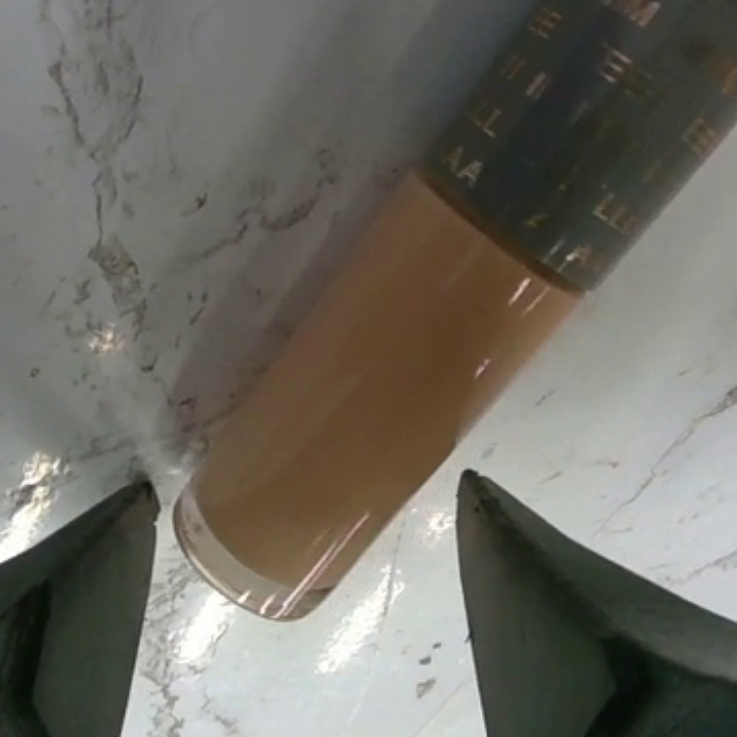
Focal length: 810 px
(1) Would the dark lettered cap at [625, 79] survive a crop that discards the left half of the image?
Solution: yes
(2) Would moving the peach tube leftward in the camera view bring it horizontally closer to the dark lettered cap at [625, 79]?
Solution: no
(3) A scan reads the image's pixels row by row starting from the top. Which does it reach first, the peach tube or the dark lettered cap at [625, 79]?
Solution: the dark lettered cap
